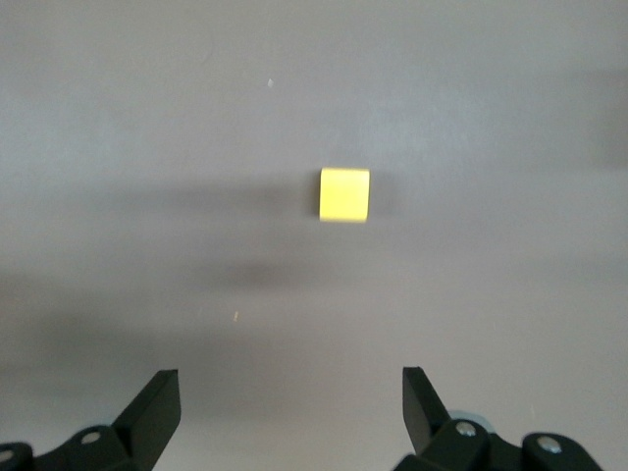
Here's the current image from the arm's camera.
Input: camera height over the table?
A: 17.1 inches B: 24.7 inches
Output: A
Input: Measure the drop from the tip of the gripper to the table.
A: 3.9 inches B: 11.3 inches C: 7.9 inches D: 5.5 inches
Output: B
